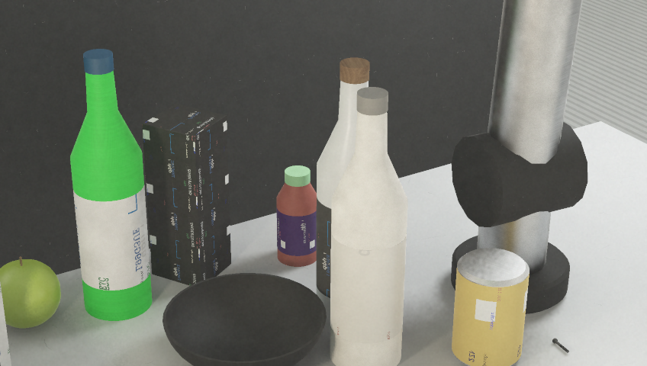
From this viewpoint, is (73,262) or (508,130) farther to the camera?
(73,262)

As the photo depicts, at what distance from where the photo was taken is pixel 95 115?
1.247 metres

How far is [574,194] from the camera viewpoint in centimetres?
132.8

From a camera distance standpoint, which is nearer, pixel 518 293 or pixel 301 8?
pixel 518 293

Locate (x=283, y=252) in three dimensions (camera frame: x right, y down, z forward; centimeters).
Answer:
(-4.8, 8.4, 144.0)

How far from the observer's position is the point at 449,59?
1963 millimetres

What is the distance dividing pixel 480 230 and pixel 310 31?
0.545 m

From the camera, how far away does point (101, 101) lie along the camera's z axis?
1240 millimetres

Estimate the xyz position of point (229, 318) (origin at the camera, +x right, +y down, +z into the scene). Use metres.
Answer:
(-0.103, 0.149, 1.321)

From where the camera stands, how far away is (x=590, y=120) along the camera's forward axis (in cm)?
351.6

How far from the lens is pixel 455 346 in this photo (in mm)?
1268

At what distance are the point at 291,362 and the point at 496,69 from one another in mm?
377

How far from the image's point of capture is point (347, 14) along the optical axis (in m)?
1.817

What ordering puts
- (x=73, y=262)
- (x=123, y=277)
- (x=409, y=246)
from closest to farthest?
(x=123, y=277) < (x=409, y=246) < (x=73, y=262)

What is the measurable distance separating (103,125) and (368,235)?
304mm

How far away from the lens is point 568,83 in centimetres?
126.7

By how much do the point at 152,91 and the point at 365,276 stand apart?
61.2cm

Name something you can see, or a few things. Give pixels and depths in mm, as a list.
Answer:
- bottle (110, 202): 1268 mm
- can (490, 307): 1217 mm
